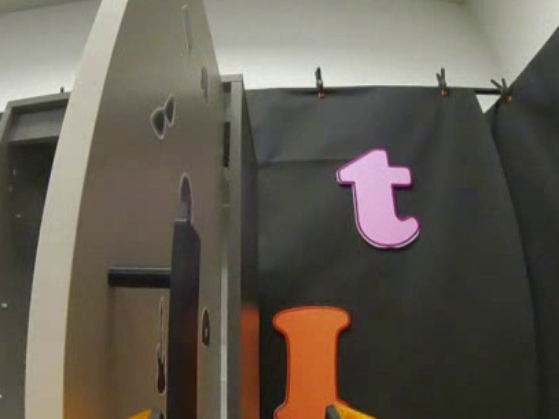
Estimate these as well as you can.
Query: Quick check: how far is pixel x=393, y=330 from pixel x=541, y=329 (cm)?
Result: roughly 34.5 centimetres
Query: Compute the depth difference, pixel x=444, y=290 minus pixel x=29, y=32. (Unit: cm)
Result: I'd say -95.1 centimetres.
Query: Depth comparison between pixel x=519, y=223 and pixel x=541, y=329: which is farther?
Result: Pixel x=519, y=223 is farther.
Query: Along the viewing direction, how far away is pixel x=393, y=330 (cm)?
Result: Looks like 83.6 centimetres.
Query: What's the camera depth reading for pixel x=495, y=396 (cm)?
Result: Depth: 75.5 centimetres.
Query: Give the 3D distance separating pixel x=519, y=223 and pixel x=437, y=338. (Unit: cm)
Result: They're about 37.6 centimetres apart.
